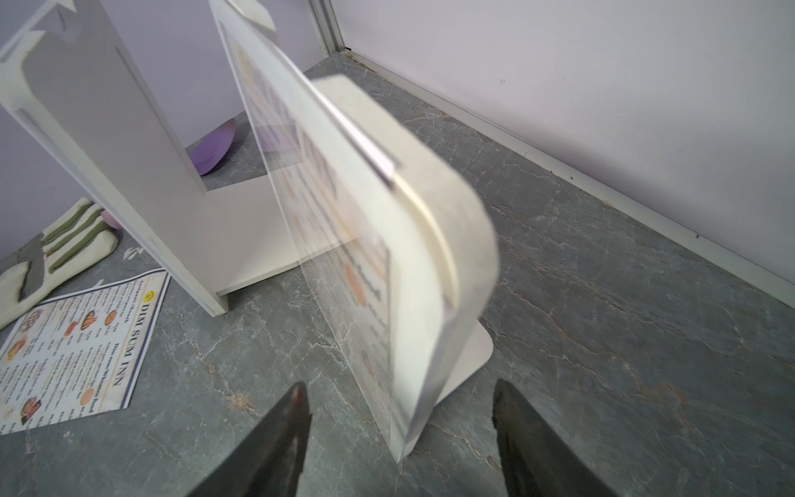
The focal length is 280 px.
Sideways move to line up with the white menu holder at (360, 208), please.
left by 0.9 cm
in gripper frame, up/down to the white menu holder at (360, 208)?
up by 6.6 cm
